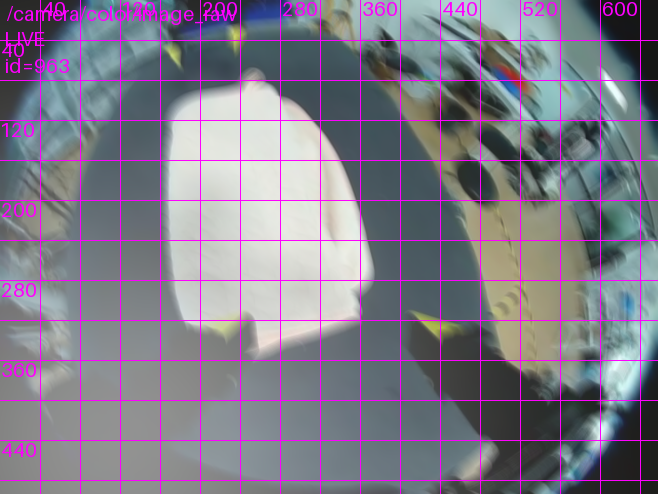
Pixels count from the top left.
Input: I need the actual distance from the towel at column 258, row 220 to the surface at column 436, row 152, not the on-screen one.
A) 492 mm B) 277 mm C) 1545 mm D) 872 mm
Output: C
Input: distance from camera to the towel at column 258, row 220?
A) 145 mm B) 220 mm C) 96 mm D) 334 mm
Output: B
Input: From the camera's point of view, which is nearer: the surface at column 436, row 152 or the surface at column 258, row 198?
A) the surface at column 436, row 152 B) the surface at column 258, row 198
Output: B
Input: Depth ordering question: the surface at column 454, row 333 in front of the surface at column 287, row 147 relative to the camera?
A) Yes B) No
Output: A
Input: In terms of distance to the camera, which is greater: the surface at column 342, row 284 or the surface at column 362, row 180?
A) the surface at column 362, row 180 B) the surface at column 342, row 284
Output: A
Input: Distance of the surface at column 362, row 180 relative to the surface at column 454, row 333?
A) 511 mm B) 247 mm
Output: B
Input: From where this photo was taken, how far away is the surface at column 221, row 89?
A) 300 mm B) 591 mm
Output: A
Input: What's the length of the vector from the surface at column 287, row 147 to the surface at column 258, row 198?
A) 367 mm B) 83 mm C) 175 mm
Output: B
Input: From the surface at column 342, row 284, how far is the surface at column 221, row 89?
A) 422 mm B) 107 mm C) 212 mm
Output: A
